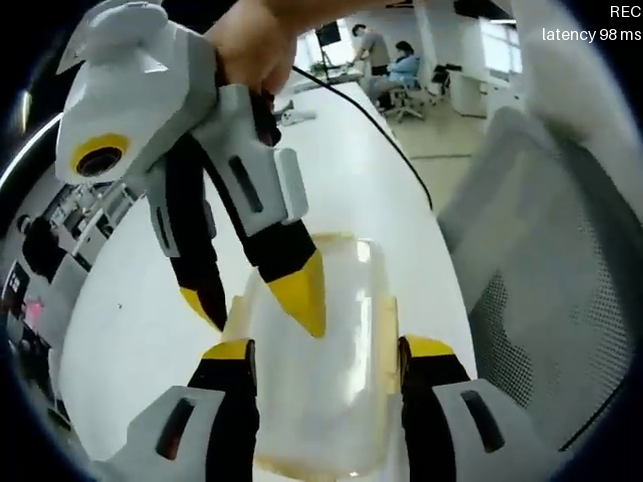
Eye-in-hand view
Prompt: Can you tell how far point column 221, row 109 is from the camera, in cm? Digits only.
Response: 6.8

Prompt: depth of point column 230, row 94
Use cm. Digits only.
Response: 6.5

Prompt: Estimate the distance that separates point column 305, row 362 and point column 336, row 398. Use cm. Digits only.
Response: 4.5

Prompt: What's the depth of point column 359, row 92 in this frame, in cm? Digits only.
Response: 93.5

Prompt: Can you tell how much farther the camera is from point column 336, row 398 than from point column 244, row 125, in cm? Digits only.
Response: 7.3

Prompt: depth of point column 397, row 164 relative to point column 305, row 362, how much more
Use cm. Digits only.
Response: 18.9

